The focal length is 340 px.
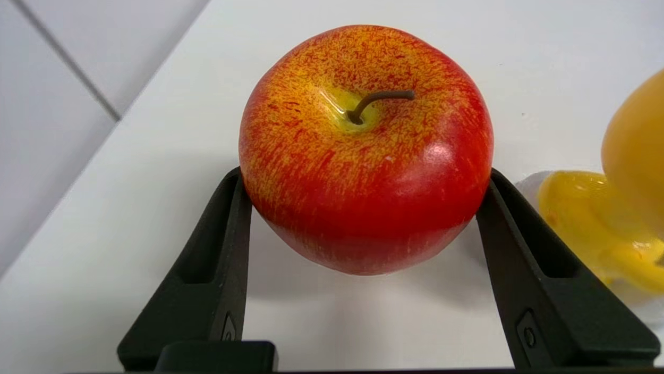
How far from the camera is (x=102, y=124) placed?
0.255 meters

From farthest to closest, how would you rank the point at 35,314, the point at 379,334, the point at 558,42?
1. the point at 558,42
2. the point at 35,314
3. the point at 379,334

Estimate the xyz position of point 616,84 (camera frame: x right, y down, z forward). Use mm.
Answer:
(199, -72, 234)

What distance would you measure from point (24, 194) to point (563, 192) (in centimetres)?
29.2

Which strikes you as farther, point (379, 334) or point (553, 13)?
point (553, 13)

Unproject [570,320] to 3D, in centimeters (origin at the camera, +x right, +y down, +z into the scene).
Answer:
(4.7, 2.6, 6.5)

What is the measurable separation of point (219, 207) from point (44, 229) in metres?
0.189

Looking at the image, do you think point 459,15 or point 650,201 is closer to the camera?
point 650,201

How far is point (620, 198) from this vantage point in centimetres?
11.6

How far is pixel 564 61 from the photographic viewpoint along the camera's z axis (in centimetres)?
25.1

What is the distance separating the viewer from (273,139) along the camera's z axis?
92 mm

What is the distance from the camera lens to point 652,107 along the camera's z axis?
3.75 inches

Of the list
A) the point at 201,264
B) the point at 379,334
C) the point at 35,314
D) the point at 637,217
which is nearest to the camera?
the point at 201,264

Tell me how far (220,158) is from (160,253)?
0.234ft

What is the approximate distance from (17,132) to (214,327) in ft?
0.708

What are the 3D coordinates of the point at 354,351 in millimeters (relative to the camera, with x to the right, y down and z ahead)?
(11, 78, 162)

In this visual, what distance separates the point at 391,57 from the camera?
0.100 metres

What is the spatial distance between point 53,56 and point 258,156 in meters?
0.205

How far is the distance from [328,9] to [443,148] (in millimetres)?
282

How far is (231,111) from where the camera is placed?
0.844ft

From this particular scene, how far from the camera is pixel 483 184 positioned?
0.096 metres

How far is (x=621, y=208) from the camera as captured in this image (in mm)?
116
